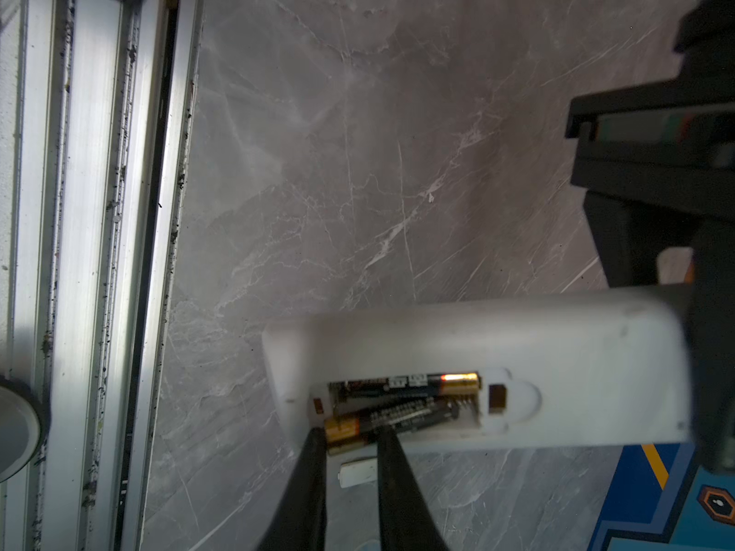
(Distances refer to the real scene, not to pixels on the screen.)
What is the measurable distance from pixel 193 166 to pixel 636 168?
0.228 meters

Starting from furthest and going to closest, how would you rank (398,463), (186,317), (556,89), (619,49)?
1. (619,49)
2. (556,89)
3. (186,317)
4. (398,463)

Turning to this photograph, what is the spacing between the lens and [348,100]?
235mm

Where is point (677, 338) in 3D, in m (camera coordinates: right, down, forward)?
(0.083, 0.016, 0.087)

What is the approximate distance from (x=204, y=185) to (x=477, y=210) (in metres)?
0.243

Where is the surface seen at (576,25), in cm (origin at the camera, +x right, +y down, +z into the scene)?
(20.8, -23.4, 30.9)

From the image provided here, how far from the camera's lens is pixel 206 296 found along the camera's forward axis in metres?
0.225

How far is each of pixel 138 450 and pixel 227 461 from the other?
6.6 cm

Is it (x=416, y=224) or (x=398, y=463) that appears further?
(x=416, y=224)

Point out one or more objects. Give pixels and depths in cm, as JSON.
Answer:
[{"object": "batteries", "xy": [408, 381], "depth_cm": 9.4}, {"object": "white remote control", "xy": [476, 334], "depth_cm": 8.9}]

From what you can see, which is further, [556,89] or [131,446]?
[556,89]

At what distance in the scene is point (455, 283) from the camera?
31.9 cm

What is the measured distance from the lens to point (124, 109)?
0.605 feet

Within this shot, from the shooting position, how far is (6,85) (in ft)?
0.523

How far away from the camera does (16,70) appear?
160 millimetres

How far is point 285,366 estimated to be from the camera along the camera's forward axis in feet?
0.300

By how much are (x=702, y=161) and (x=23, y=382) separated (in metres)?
0.332

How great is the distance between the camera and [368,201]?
260 mm
